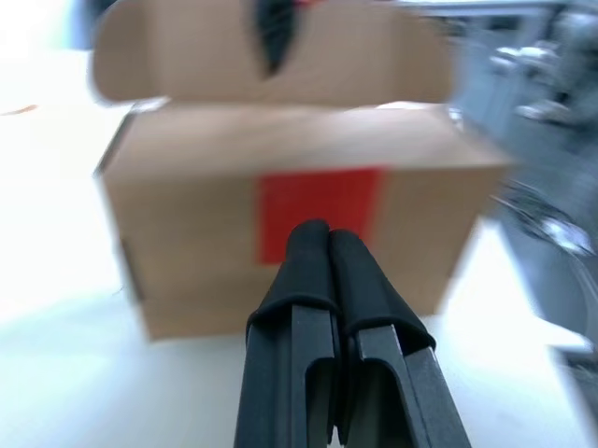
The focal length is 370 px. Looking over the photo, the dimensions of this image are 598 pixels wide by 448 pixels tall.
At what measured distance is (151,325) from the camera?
0.554ft

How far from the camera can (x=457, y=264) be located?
0.529 ft

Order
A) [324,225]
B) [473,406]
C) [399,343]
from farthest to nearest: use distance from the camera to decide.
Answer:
[473,406] → [324,225] → [399,343]

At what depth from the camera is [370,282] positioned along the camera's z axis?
0.070 metres

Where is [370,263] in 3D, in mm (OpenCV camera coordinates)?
(15, 8, 75)

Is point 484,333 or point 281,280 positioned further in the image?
point 484,333

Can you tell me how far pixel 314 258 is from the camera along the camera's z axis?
0.253 ft

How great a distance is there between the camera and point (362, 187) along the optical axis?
4.98 inches

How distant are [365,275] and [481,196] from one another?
0.294ft

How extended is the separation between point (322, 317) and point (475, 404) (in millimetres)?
126

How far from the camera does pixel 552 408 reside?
148 mm

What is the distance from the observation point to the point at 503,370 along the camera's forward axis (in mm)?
161

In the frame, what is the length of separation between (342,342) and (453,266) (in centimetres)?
11.7

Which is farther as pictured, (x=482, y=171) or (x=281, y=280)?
(x=482, y=171)

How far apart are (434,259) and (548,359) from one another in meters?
0.073

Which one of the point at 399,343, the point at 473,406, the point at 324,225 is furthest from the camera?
the point at 473,406

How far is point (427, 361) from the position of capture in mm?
59

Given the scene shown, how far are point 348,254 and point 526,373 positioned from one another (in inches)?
5.31

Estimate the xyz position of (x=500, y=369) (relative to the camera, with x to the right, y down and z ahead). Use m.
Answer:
(0.089, 0.064, 0.161)

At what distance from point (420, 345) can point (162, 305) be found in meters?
0.125

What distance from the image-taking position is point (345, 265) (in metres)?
0.075

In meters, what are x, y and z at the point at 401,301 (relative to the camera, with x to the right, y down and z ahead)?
(0.019, 0.014, 0.068)

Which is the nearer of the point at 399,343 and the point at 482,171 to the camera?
the point at 399,343
